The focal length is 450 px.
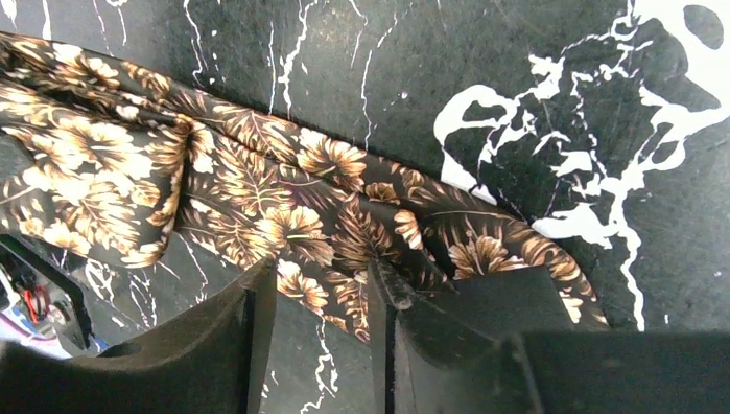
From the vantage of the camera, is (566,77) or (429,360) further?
(566,77)

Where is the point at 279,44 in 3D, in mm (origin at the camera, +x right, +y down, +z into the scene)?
(-26, -49, 137)

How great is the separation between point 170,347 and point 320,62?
0.091 m

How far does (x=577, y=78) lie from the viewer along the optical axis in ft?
0.337

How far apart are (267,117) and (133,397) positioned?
112 millimetres

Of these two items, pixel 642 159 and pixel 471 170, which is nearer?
pixel 642 159

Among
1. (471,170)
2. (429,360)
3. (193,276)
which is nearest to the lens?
(429,360)

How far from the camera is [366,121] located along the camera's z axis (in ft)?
0.440

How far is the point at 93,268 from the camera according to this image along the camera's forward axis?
11.08 inches

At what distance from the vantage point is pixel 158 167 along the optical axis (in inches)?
5.85

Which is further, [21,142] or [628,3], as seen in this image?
[21,142]

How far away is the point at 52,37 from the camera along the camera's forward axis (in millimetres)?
193

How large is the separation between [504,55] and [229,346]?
0.089 meters

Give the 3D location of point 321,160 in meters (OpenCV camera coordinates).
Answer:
(-0.014, -0.015, 0.143)

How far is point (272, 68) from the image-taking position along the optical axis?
0.142 metres

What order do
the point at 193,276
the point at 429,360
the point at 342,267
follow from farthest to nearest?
the point at 193,276
the point at 342,267
the point at 429,360

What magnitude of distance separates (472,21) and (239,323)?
8.7 centimetres

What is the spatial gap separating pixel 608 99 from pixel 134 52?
0.163 meters

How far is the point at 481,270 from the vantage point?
0.129m

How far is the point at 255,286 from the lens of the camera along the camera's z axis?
113 mm

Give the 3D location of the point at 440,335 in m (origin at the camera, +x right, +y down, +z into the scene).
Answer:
(0.014, 0.023, 0.083)

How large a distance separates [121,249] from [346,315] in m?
0.084

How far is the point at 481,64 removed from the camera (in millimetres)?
111
